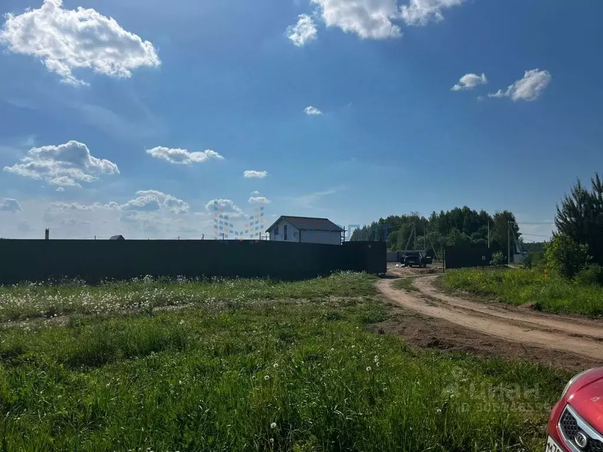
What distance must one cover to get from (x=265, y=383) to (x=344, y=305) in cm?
907

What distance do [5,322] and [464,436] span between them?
10.7m

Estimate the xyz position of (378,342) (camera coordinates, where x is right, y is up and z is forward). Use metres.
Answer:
(1.25, -1.89, 7.14)

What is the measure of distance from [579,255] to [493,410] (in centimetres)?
1538

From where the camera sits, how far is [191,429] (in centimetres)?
349

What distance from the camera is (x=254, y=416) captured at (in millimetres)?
3514

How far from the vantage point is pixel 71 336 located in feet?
25.5

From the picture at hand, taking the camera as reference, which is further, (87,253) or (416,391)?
(87,253)

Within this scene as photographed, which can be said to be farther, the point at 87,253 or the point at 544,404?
the point at 87,253

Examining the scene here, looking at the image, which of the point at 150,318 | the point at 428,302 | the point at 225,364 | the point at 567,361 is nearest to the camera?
the point at 225,364

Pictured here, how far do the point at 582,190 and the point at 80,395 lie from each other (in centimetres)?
2131

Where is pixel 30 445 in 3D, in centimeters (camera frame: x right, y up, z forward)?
(-205, -166, 334)

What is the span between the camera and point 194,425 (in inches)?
140

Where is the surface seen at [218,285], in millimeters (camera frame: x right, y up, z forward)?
(-3285, -2357, 17422)

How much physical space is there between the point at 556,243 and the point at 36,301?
17.8 m

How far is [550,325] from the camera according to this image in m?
10.1

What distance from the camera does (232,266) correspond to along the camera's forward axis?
23.2 metres

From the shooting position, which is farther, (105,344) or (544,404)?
(105,344)

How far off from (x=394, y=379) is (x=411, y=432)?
1280 mm

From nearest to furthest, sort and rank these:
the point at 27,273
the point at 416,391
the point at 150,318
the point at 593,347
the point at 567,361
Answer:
the point at 416,391 < the point at 567,361 < the point at 593,347 < the point at 150,318 < the point at 27,273

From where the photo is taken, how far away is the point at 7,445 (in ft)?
10.9

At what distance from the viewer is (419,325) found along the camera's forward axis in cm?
961

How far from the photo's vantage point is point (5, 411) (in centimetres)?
448
